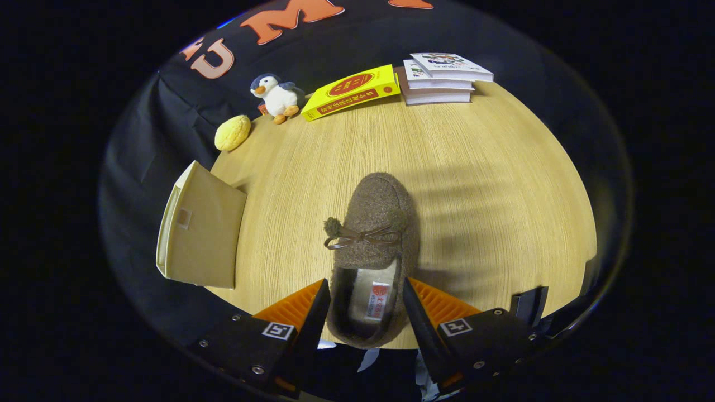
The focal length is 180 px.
From the camera's viewpoint, the closer of the point at (446, 239) and the point at (258, 249) is the point at (446, 239).
Out of the point at (308, 294) and the point at (266, 130), the one further from the camera is the point at (266, 130).
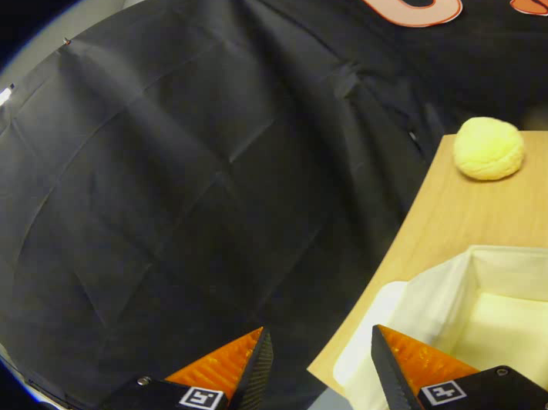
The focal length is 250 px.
From the camera's viewpoint, the closer of the point at (166, 166) and the point at (363, 185) is the point at (166, 166).
Out of the point at (357, 175) and the point at (519, 241), the one further from the camera is the point at (357, 175).
